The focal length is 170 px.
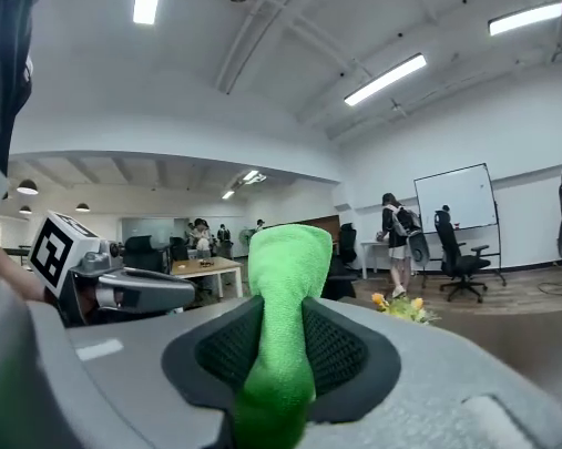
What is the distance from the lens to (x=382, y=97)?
7.213 feet

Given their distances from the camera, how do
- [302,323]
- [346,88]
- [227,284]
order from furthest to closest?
1. [227,284]
2. [346,88]
3. [302,323]

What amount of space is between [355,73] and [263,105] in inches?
62.87

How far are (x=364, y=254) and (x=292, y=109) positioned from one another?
3168 millimetres

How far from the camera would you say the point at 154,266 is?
1.454 metres

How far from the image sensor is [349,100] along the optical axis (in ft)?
6.184

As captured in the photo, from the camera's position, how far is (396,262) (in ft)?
6.864

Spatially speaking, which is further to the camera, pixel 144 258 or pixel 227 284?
pixel 227 284

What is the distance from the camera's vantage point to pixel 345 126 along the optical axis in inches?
122.16

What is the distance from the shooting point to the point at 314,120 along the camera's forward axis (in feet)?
9.284

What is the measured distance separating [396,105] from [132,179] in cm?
676.9

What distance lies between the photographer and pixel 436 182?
200.8 centimetres

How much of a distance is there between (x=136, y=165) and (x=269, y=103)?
3.663 m

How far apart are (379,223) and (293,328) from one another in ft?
11.977

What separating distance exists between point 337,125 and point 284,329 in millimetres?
3968

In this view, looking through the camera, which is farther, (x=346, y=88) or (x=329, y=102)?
(x=329, y=102)

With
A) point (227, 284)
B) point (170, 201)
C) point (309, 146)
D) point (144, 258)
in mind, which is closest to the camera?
point (144, 258)

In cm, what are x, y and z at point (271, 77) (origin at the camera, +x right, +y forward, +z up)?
(-16.3, 205.0, 225.3)

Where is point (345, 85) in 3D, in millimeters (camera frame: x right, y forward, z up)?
(1030, 2105, 2216)

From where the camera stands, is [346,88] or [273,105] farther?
[273,105]

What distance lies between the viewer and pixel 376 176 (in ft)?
10.126

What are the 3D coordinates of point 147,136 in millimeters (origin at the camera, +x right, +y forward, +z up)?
(-1615, 1571, 1035)

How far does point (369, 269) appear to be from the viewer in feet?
11.209
